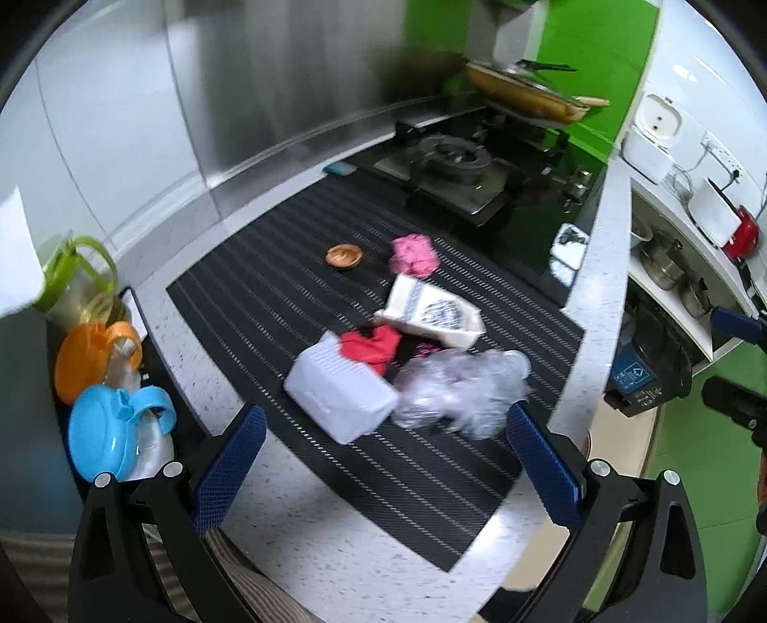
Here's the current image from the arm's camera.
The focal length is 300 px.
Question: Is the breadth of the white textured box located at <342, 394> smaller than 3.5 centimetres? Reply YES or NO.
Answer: NO.

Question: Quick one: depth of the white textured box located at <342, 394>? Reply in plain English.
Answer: It's about 19.2 centimetres away.

